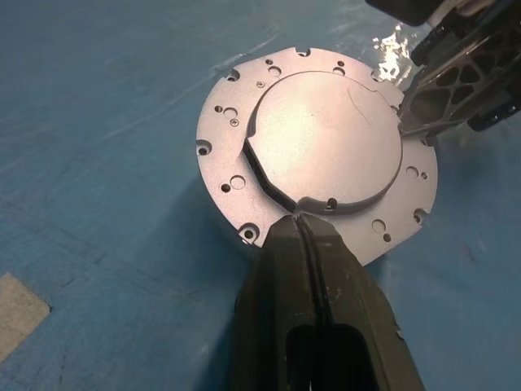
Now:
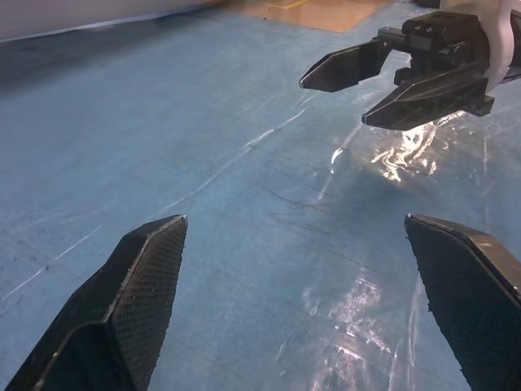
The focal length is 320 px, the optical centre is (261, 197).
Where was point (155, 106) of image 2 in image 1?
[104, 19]
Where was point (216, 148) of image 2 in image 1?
[177, 70]
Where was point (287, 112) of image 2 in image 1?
[258, 37]
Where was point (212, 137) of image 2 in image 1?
[173, 58]
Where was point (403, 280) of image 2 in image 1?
hidden
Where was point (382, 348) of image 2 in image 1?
hidden
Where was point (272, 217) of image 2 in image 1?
hidden
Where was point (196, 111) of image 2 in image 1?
[154, 28]
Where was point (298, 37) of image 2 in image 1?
out of view
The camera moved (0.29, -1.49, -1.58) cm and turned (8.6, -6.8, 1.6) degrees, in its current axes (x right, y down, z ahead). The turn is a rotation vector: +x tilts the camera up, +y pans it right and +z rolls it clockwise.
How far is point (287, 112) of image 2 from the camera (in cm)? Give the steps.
In image 1: (258, 37)
Lens distortion: small
With the camera's turn undone = (258, 37) rotated by (-8.6, 6.8, -1.6) degrees = (292, 92)
Shift in y = 92 - 112 = -20 px
Pixels from centre = 92 - 197 = -105 px
Depth = (focal length × move down - pixels from centre × move ahead) / shift = (320 × (-1.49) - (-105) × (-1.58)) / (-20) = (-476.8 - 165.9) / (-20) = -642.7 / (-20) = 32.1 cm
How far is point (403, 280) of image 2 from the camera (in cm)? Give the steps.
In image 1: hidden, so can't triangulate
Depth ≈ 16.8 cm
